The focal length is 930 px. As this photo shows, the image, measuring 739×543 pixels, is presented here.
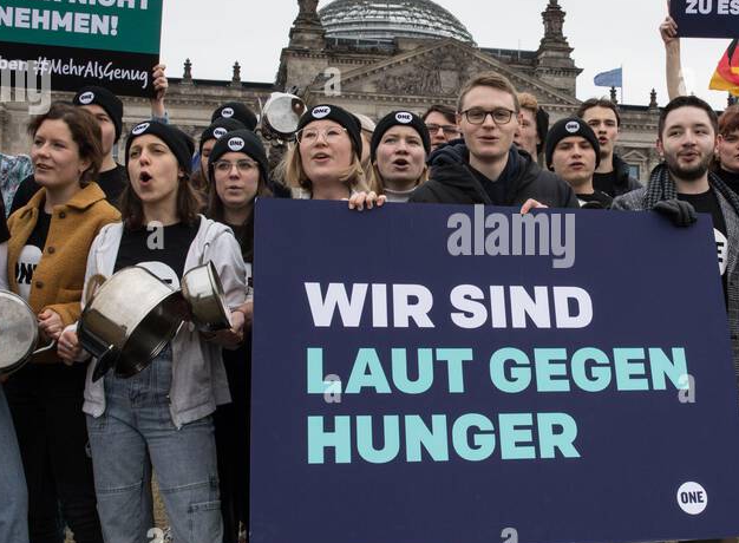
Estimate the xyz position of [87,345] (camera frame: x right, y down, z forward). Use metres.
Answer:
(-1.13, 0.30, 4.01)

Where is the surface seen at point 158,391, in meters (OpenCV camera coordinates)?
(-0.88, 0.51, 4.16)

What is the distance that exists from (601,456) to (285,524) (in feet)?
4.39

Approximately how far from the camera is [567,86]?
68.7m

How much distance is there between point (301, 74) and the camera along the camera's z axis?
65.4 m

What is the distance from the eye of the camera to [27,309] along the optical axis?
4271 millimetres

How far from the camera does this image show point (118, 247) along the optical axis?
437 cm

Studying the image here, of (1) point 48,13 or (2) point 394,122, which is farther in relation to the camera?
(1) point 48,13

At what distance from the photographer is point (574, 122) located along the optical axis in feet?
18.9

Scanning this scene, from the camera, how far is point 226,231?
4.37 m

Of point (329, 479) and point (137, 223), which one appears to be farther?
point (137, 223)

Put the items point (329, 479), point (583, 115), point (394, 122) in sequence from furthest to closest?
point (583, 115) > point (394, 122) > point (329, 479)

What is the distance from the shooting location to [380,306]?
4.01 meters

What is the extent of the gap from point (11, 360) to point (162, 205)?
3.01 ft

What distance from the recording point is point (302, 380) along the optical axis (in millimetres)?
3877

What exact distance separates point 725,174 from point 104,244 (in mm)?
3503

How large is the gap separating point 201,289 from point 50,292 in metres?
1.06

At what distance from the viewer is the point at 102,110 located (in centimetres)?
612

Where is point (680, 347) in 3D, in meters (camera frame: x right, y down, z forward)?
(1.43, 0.35, 4.13)

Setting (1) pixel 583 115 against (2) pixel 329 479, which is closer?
(2) pixel 329 479

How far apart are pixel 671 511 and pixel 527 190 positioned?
160 cm

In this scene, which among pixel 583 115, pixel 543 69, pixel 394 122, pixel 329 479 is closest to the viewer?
pixel 329 479

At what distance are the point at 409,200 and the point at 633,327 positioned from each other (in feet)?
3.89
